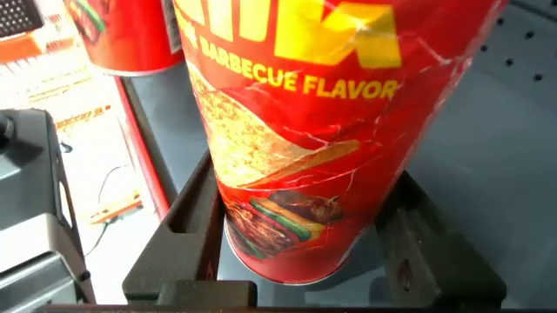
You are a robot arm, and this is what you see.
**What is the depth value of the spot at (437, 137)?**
22.8 cm

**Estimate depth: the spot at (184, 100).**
25.5 cm

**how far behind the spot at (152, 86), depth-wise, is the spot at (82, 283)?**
5.5 cm

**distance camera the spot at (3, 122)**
38.1 cm

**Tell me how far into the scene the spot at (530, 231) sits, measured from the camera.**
18.1 cm

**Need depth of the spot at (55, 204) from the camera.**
33.9 cm

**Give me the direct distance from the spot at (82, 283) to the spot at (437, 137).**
40.3 cm

